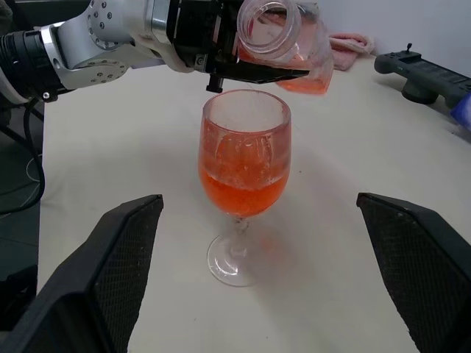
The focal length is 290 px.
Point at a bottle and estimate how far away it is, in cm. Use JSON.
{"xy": [282, 33], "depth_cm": 18.7}
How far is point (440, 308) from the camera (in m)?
0.064
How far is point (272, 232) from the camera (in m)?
0.322
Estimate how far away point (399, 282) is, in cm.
7.9
